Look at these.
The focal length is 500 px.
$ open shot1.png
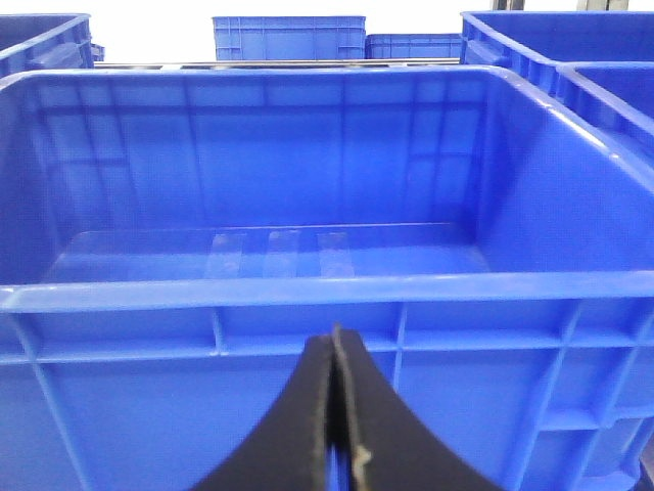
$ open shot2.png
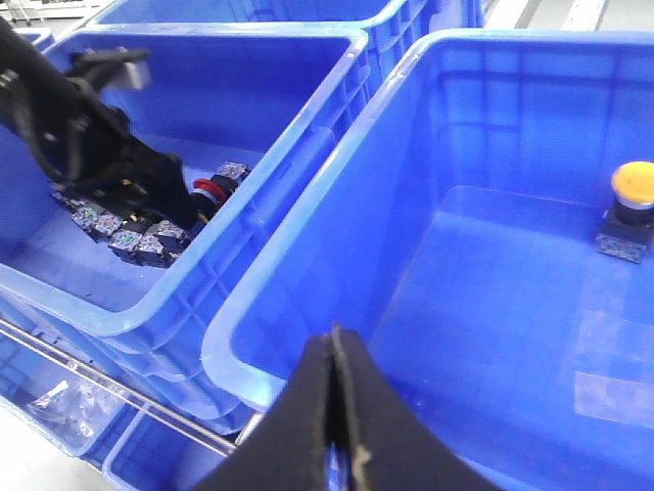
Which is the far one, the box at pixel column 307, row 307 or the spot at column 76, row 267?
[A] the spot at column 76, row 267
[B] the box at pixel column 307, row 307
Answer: [A]
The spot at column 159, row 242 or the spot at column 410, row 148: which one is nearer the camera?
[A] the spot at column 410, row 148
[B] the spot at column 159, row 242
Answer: [A]
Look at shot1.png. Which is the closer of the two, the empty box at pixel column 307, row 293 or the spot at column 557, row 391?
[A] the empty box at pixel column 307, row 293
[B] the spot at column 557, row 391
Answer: [A]
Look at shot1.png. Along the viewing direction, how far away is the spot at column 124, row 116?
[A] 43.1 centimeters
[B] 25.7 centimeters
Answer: [A]
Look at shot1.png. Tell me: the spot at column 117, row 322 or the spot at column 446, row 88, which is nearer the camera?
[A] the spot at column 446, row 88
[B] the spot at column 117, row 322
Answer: [B]
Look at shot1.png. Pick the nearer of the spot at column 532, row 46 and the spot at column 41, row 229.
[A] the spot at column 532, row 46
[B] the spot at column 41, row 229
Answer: [B]
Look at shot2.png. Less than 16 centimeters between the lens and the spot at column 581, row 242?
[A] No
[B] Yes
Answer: [A]
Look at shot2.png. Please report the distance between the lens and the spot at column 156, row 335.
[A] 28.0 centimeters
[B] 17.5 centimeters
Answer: [A]
